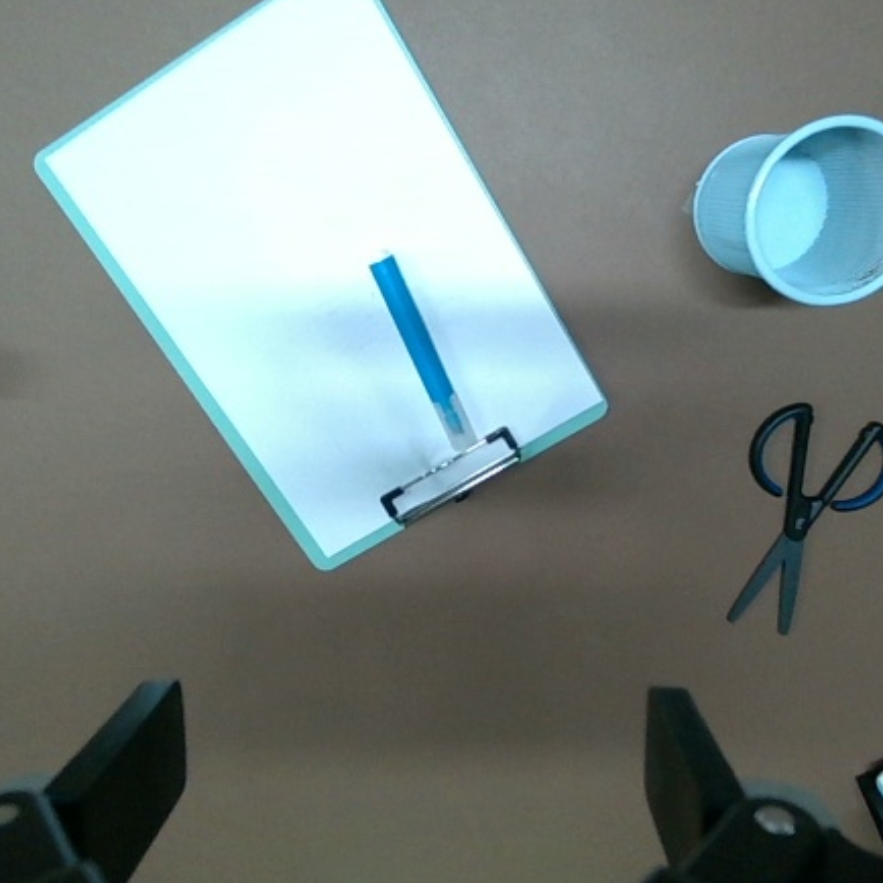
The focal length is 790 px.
Input: To move the clipboard @ <291, 153> off the picture by the shortest route, should it be slid right or left?
Output: left
Input: Cropping away the half of the image without the cup, which half would be kept, right or left?
Output: right
